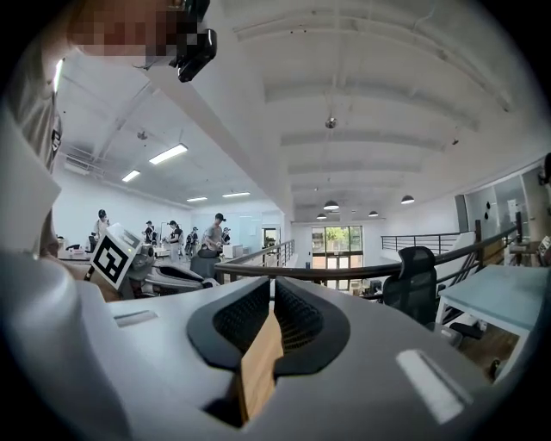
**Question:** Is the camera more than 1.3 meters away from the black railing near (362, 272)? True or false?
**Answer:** False.

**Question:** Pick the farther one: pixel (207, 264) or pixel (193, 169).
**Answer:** Pixel (193, 169).

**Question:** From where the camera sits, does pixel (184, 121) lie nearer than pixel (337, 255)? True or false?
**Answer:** True.

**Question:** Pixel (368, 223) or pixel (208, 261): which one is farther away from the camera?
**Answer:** Pixel (368, 223).

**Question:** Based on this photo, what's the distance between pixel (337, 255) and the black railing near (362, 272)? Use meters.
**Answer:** 6.56 meters.

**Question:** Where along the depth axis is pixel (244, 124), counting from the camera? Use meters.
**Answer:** 1.33 meters.

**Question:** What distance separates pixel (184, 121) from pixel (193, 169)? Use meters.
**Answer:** 2.45 meters.

